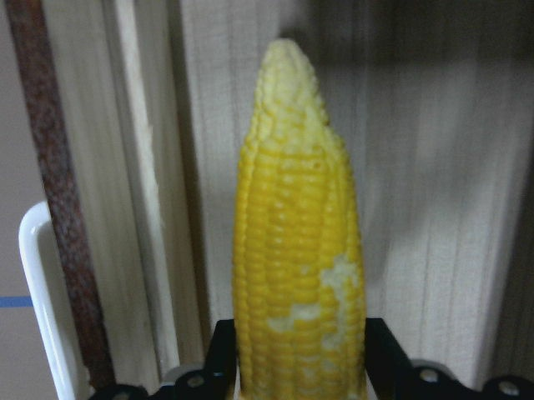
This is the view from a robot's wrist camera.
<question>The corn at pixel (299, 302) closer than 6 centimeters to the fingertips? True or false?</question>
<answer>True.</answer>
